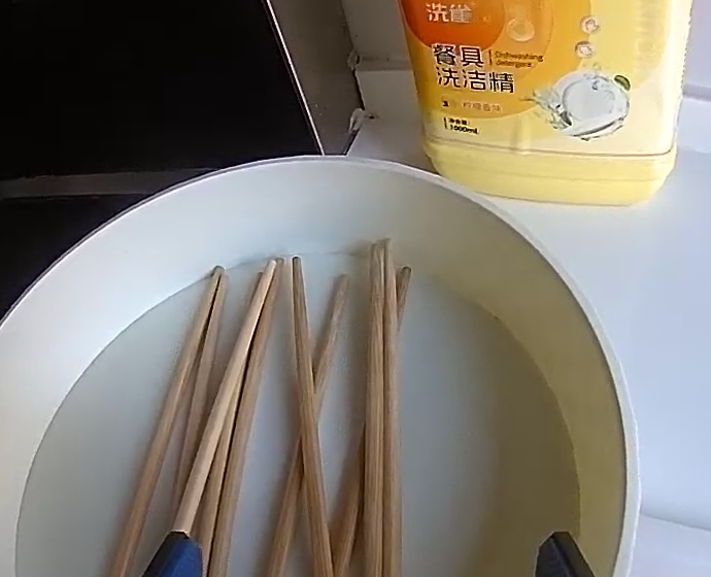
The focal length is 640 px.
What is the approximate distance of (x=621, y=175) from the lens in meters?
0.31

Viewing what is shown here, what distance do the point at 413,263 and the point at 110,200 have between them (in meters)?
0.27

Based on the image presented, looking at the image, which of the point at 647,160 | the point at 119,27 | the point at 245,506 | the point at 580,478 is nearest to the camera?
the point at 580,478

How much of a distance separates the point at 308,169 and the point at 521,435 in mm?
151

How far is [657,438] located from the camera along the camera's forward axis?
0.25m

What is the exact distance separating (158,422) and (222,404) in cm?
3.5

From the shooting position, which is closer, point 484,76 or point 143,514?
point 143,514

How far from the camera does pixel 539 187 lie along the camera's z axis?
33.4 centimetres

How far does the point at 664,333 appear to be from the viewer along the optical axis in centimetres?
28.2

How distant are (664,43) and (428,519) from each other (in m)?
0.23

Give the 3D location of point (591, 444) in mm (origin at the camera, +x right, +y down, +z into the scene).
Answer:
(85, 54, 212)

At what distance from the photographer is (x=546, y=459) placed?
23.6 cm

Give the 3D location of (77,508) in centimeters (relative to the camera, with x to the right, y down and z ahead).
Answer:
(-13.4, 10.0, 26.9)

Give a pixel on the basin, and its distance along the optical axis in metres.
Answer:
(614, 419), 0.187 metres

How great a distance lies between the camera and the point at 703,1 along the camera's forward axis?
0.959ft

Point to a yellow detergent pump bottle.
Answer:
[537, 7]

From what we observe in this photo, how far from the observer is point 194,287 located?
0.33 metres

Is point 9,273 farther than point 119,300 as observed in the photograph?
Yes

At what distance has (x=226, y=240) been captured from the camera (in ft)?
1.06
